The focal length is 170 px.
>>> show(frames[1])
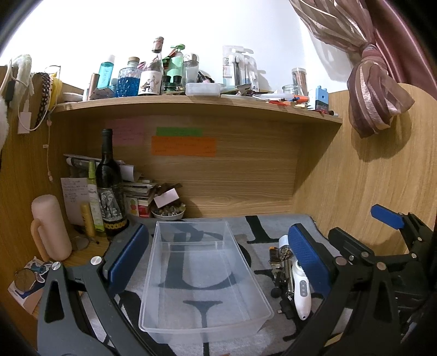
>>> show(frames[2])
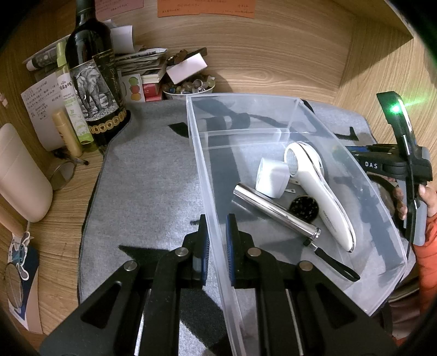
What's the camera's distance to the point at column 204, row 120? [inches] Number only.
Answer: 8.3
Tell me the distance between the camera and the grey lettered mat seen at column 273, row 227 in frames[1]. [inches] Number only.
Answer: 19.7
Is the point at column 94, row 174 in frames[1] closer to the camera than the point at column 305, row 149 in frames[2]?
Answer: Nope.
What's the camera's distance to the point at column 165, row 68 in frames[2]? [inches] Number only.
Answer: 10.4
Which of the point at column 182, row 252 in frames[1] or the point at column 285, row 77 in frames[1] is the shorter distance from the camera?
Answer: point at column 182, row 252 in frames[1]
